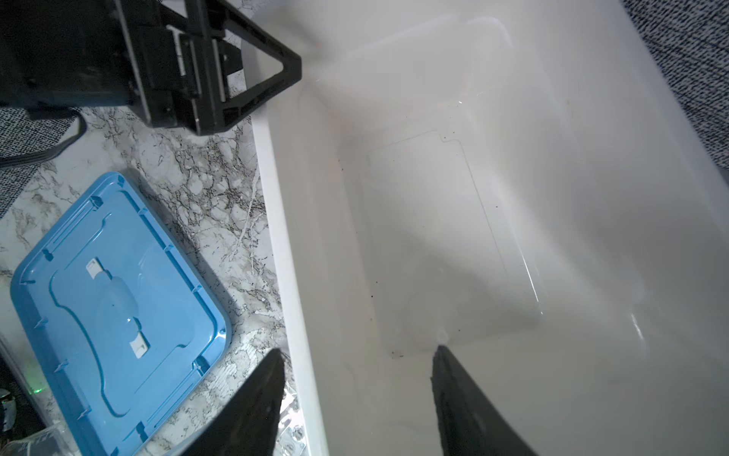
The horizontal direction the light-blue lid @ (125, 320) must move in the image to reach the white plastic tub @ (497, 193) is right.
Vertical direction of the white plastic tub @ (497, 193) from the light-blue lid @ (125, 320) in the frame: up
